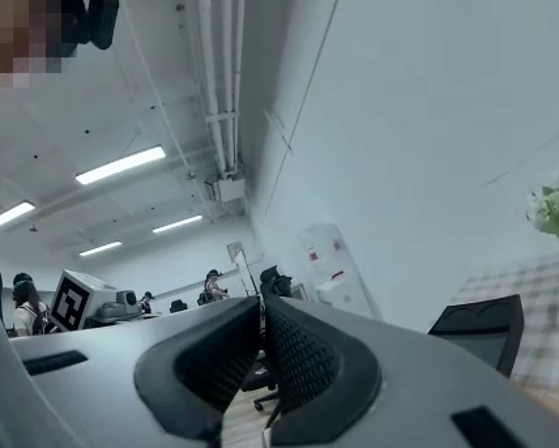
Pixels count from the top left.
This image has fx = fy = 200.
The camera's distance to the spot at column 171, row 237 comes out to 5.03 meters.
As for the spot at column 237, row 55 and the spot at column 265, row 274, the farther away is the spot at column 265, row 274.
In camera coordinates, the spot at column 319, row 112 has a depth of 1.24 meters.
